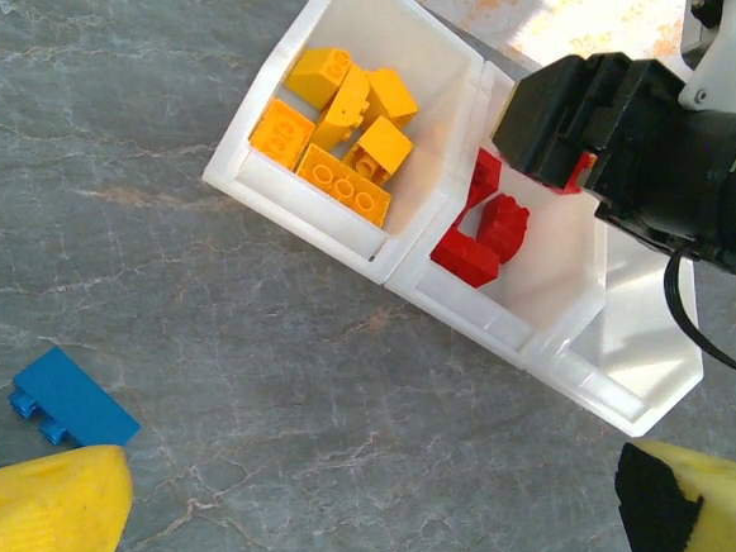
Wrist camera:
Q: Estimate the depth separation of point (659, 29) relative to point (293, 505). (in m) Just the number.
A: 0.297
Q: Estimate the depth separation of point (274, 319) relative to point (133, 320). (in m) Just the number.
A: 0.040
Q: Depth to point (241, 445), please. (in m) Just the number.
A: 0.251
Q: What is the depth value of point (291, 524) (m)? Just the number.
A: 0.250
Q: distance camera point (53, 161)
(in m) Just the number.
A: 0.254
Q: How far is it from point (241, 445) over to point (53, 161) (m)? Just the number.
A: 0.175
